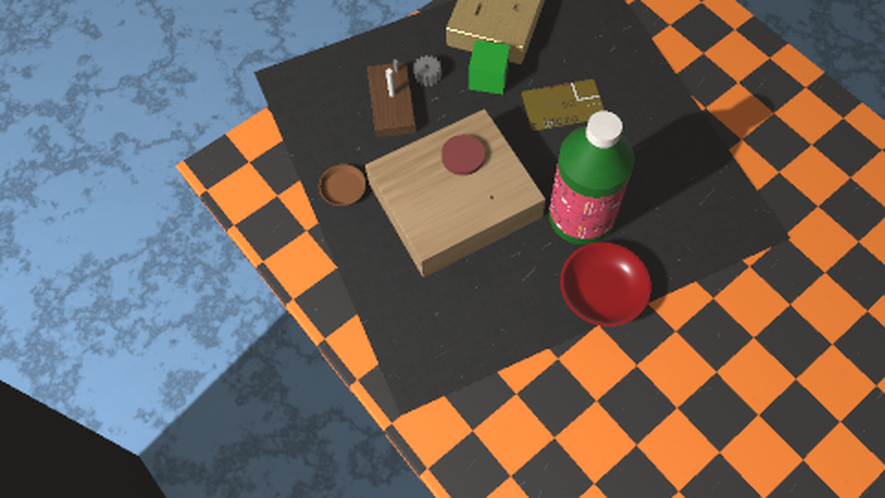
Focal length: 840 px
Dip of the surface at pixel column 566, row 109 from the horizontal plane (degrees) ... 0 degrees
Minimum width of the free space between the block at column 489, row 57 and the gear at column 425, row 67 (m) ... 0.03 m
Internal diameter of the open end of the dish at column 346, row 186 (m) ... 0.05 m
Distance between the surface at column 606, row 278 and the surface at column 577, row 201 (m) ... 0.10 m
